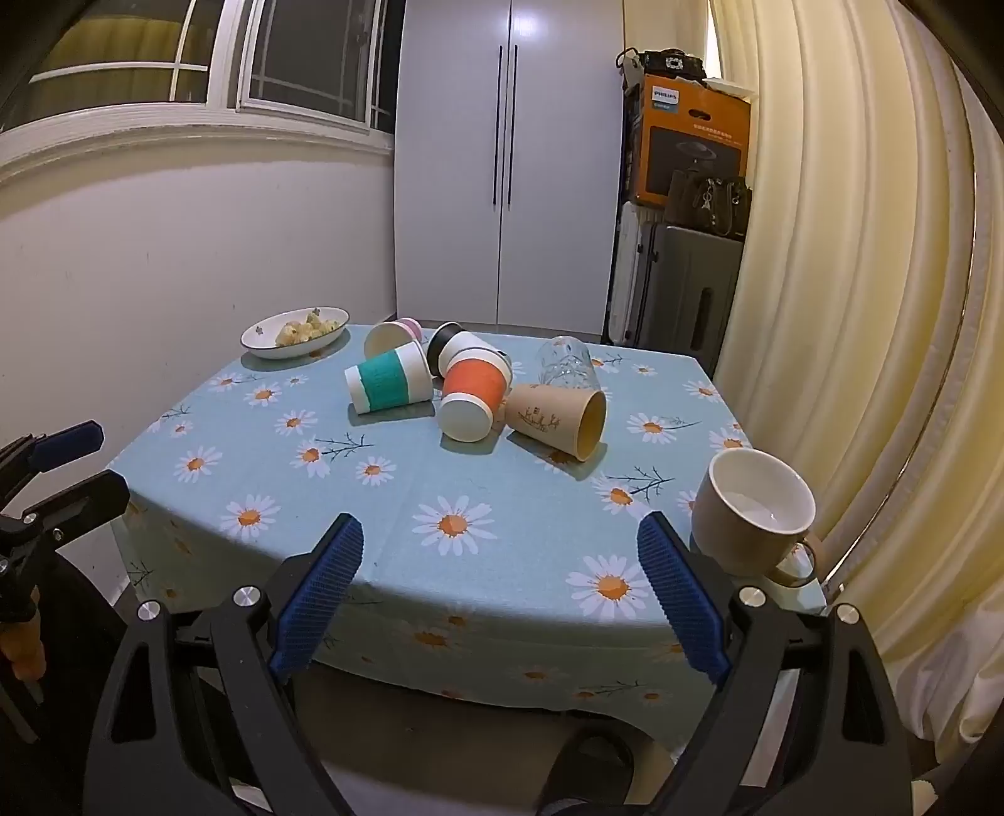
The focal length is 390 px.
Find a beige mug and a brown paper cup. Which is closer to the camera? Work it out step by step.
Beige mug: at (754, 508), depth: about 27.2 cm
Brown paper cup: at (566, 420), depth: about 34.6 cm
Comparison: 27.2 < 34.6
Closer: beige mug
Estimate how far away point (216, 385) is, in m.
0.485
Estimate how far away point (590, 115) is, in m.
1.223
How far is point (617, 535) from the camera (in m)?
0.292
